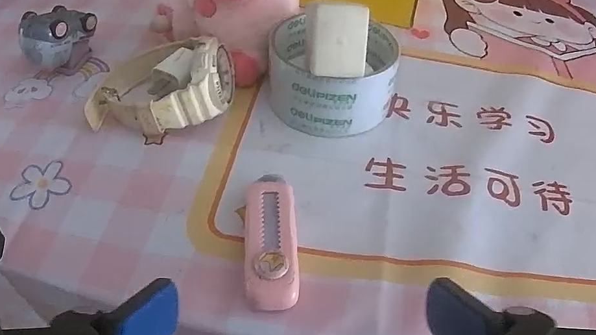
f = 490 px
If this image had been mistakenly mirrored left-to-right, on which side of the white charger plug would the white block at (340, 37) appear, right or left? left
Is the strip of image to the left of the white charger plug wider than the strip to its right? no
